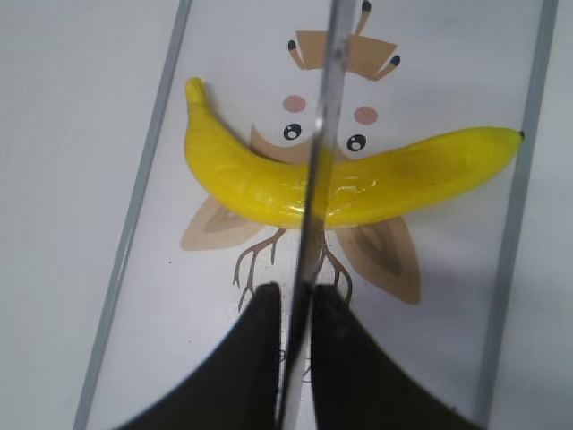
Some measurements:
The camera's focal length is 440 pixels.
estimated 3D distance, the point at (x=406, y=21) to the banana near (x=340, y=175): 4.3 inches
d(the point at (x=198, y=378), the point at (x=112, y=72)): 10.4 inches
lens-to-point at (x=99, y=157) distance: 11.3 inches
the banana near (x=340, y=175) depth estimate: 8.7 inches
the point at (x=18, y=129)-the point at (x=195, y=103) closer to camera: The point at (x=195, y=103)
